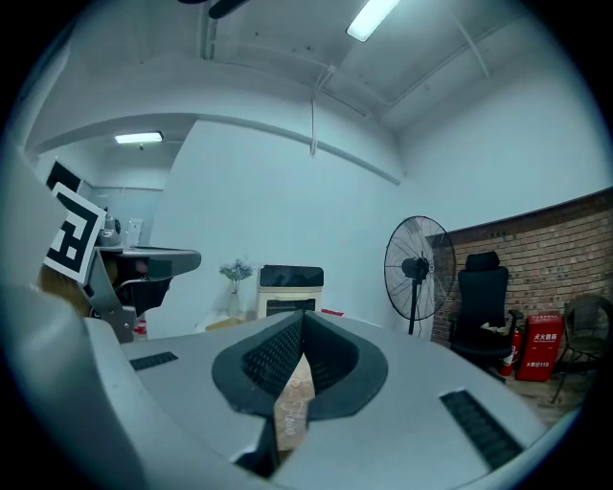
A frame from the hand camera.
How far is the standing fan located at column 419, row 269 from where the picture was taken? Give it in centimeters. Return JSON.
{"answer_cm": 91.2}
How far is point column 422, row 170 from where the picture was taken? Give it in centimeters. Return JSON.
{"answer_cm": 142.1}
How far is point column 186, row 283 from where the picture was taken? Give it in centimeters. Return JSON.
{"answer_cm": 67.8}
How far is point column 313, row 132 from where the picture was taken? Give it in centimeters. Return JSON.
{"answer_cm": 112.9}
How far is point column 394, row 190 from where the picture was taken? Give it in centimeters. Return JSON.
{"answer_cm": 156.6}
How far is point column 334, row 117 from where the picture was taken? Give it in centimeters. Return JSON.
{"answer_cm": 129.2}
